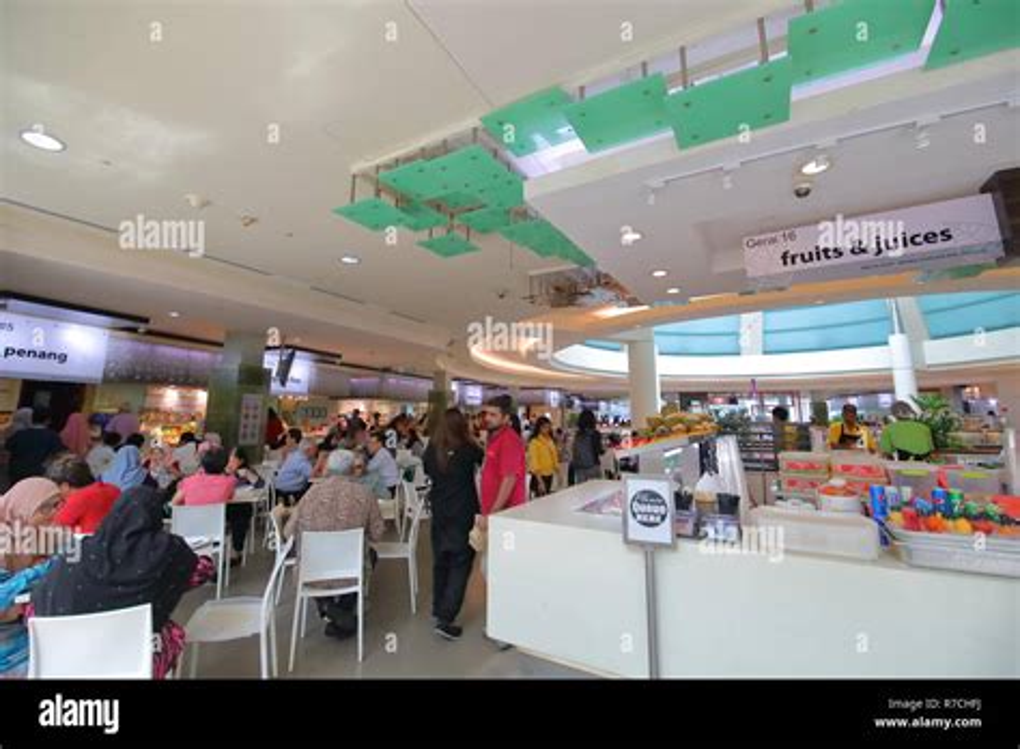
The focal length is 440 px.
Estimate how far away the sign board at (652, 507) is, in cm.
177.4
